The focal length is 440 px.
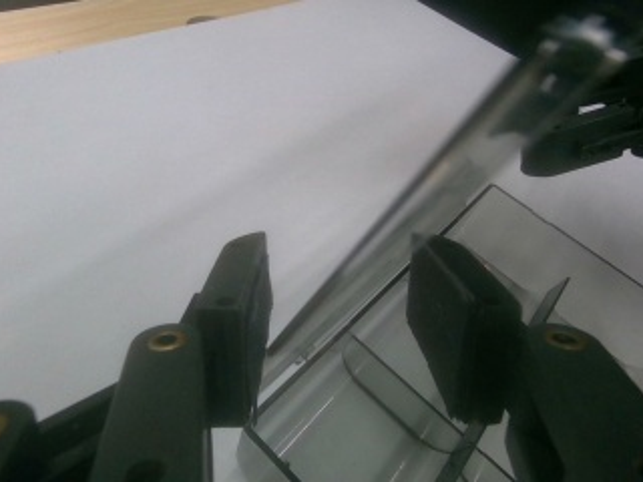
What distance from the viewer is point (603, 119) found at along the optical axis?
18.9cm

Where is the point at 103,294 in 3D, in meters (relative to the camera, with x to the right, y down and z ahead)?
(-0.097, 0.024, 0.188)

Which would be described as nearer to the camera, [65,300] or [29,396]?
[29,396]

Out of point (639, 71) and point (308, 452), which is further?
point (639, 71)

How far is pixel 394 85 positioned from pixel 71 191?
269 millimetres

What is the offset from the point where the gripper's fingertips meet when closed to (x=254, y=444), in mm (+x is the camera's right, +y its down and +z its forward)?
(-23, 53, 14)

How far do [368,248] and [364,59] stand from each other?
8.51 inches

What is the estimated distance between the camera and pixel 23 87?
0.254 metres

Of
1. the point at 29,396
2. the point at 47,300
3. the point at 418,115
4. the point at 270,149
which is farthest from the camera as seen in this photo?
the point at 418,115

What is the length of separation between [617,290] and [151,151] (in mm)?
260

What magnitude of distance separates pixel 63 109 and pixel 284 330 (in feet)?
0.623

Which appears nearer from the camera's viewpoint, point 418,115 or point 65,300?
point 65,300

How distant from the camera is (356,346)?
180mm

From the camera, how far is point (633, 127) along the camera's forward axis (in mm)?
192

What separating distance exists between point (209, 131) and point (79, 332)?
151 mm

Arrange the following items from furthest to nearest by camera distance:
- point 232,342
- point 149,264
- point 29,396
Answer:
point 149,264, point 29,396, point 232,342

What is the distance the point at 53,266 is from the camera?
18.9 cm

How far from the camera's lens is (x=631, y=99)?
214 mm

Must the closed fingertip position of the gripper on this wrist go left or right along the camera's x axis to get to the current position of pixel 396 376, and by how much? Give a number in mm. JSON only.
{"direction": "right", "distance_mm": 27}

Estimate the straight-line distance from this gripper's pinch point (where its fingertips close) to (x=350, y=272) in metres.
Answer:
0.121

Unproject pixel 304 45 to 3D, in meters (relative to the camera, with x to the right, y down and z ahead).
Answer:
(-0.015, -0.168, 0.374)

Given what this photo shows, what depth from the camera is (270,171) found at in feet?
0.875

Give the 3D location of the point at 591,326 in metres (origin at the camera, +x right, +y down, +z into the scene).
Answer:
(0.146, 0.046, 0.244)

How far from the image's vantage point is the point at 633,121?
0.192 meters

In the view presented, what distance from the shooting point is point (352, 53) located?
1.275ft

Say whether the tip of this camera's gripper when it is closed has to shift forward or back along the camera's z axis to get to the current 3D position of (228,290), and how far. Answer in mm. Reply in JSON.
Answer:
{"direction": "back", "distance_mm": 30}

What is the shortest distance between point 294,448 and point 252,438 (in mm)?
49
